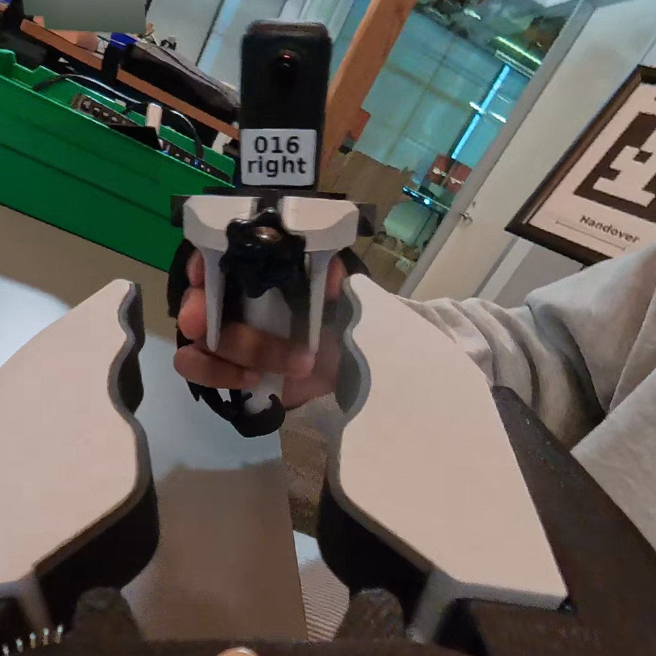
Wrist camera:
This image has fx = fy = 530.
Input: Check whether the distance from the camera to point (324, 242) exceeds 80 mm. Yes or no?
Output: Yes
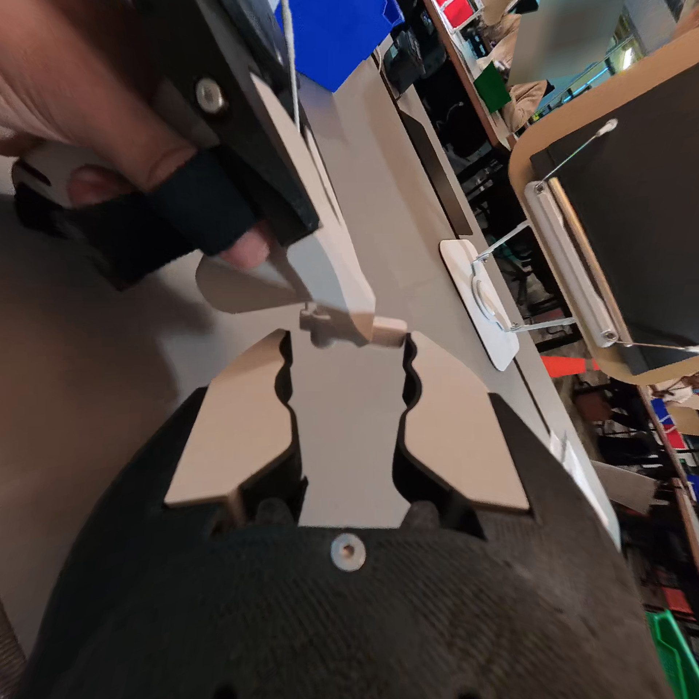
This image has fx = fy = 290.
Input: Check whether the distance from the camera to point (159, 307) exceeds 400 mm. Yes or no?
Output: No
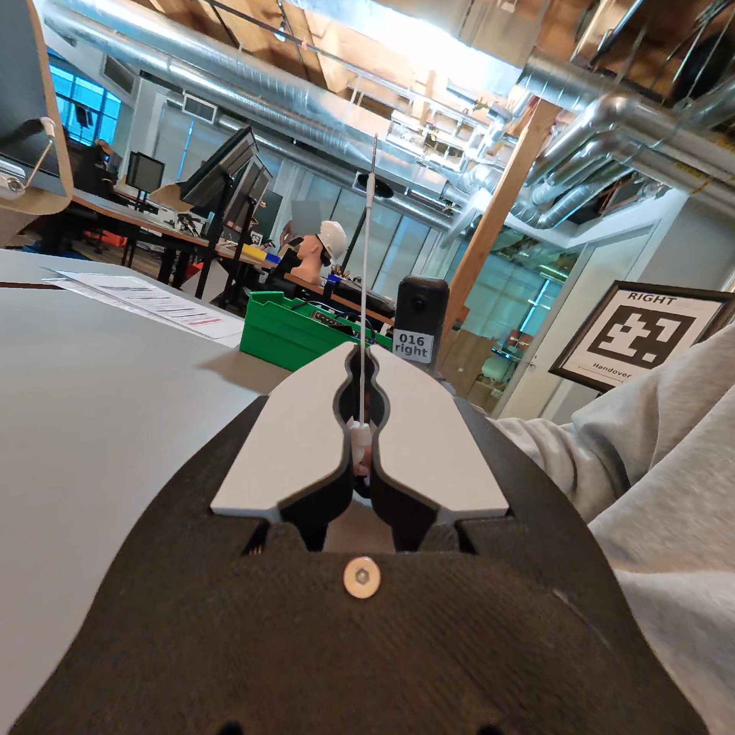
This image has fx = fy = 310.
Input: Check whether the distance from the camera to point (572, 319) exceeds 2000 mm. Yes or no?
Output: Yes
